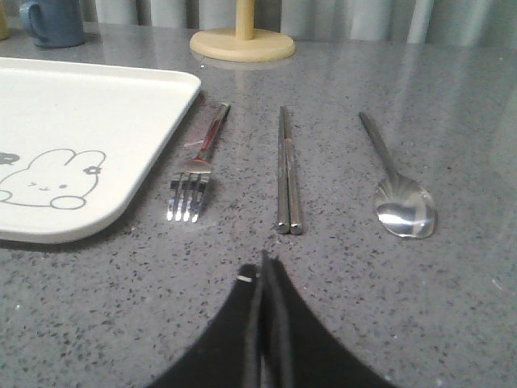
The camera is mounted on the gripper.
1. If the spoon @ <397, 186> and the fork @ <195, 166> traded places, would the fork @ <195, 166> end up to the left or right of the spoon @ <397, 186>?
right
2. If this photo were mirrored horizontally, would the fork @ <195, 166> appear to the left or right of the spoon @ <397, 186>?
right
